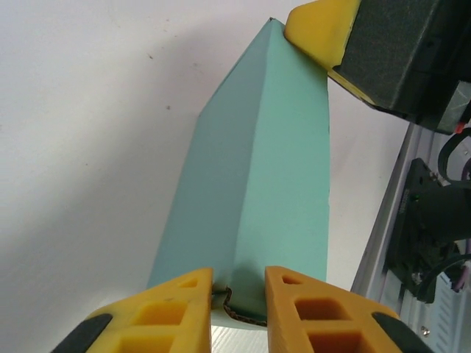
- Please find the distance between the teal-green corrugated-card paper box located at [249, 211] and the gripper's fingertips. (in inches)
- 0.9in.
